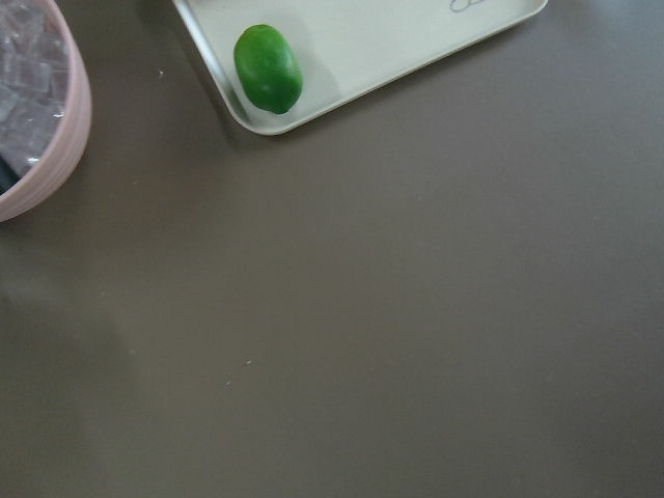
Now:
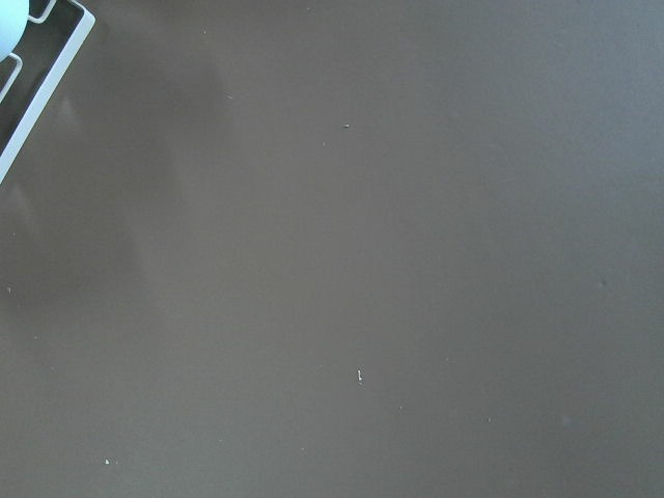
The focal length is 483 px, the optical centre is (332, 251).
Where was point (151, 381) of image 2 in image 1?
out of view
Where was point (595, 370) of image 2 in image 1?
out of view
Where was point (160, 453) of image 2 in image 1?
out of view
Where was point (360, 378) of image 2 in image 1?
out of view
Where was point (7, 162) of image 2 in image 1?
out of view
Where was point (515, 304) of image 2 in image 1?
out of view
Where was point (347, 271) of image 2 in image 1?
out of view
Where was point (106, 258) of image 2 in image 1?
out of view
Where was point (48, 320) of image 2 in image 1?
out of view
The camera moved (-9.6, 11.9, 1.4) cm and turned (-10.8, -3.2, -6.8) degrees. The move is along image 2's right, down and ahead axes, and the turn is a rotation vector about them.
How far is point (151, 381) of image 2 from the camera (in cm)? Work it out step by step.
Match in image 1: out of view, so can't triangulate
Estimated depth ≈ 37.1 cm
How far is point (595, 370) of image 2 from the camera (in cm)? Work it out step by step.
Match in image 1: out of view, so can't triangulate
Estimated depth ≈ 37.4 cm
